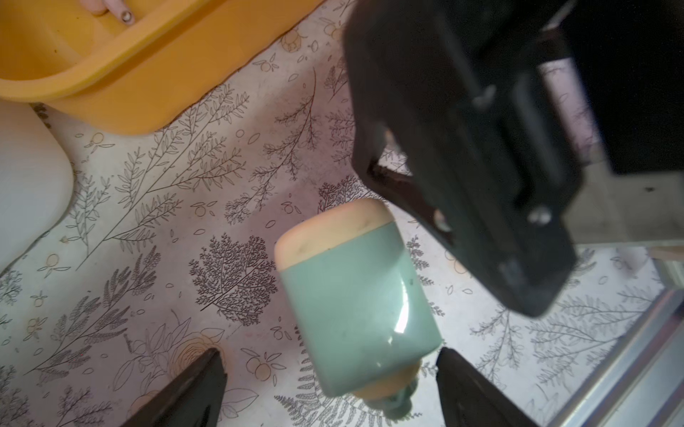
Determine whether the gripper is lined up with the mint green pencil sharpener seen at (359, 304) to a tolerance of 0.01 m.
no
